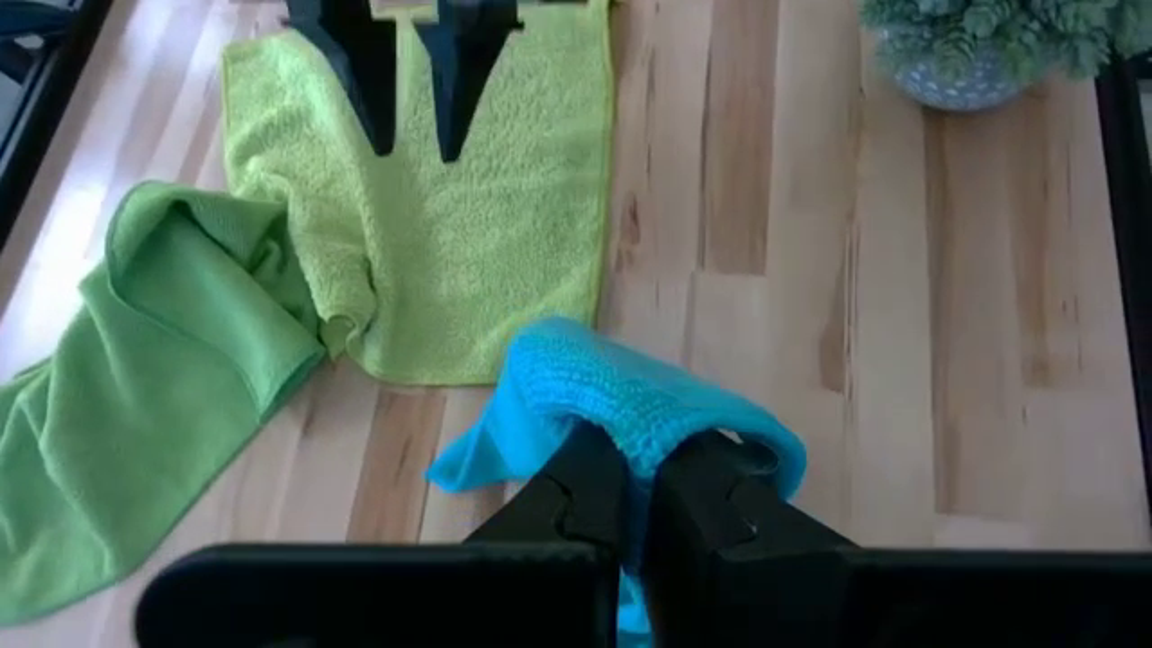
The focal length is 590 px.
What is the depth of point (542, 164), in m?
0.38
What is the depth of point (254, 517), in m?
0.34
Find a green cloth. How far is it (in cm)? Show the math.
Location: (189, 350)
Edges: (60, 343), (212, 477)
Apparent size = √((212 - 60)² + (477 - 343)²) = 203 px
True size ≈ 11.6 cm
Distance = focal length × true size / apparent size = 590 × 11.6 / 203 = 33.7 cm
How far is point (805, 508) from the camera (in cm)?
29.7
